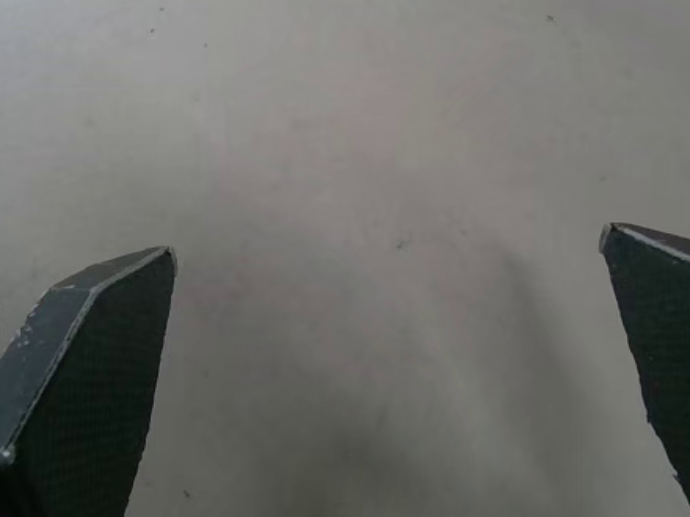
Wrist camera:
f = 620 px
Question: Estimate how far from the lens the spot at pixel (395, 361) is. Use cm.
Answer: It's roughly 11.4 cm from the lens.

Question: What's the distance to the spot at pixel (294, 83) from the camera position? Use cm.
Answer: Maybe 14.5 cm.

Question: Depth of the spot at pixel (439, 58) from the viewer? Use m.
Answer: It's about 0.154 m away.

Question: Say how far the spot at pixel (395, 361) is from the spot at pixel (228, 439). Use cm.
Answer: Approximately 3.3 cm.

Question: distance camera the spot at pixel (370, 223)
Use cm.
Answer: 12.9 cm or so.

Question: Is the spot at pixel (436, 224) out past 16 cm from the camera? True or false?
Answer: false

